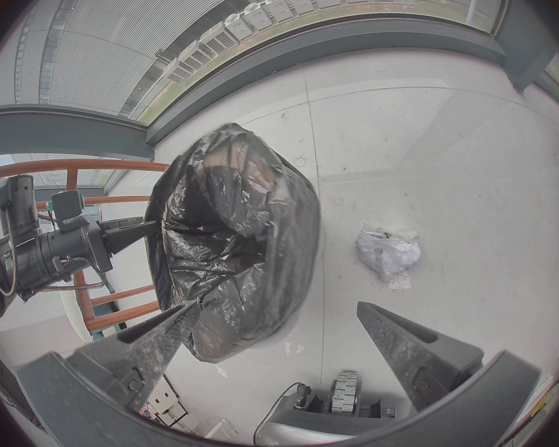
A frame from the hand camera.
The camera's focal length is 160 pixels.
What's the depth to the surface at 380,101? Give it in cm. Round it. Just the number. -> 28
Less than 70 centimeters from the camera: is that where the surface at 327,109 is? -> yes
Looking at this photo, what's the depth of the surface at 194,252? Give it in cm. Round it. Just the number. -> 22
